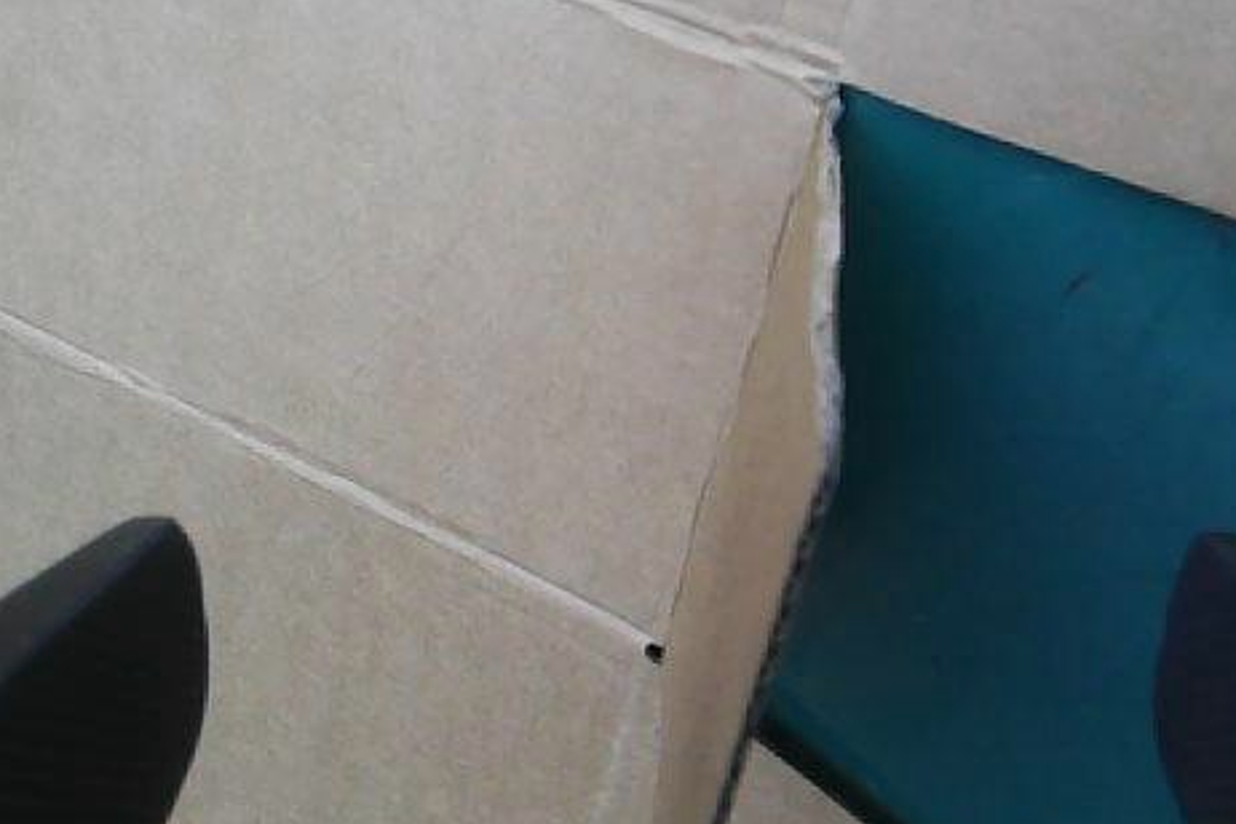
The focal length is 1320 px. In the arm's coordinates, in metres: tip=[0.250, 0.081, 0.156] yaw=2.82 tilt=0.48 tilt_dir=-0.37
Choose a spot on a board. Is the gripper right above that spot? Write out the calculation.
Board: at (351, 94)
Where the gripper would land: (929, 346)
Gap right in the picture ~ -0.098 m
Gap up in the picture ~ 0.025 m
Picture right, in the arm's axes = (cos(yaw), sin(yaw)) = (cos(2.82), sin(2.82)) = (-0.949, 0.316)
Picture up, in the arm's axes = (-sin(yaw), cos(yaw)) = (-0.316, -0.949)
Move = gap right * picture right + gap up * picture up = -0.098 * (-0.949, 0.316) + 0.025 * (-0.316, -0.949) = (0.085, -0.055) m
Target = tip + move = (0.250, 0.081) + (0.085, -0.055) = (0.335, 0.026) m
Distance to move = sqrt(0.085**2 + (-0.055)**2) = 0.101 m
Lined up (within 0.02 m)? 0.101 >= 0.02, so no
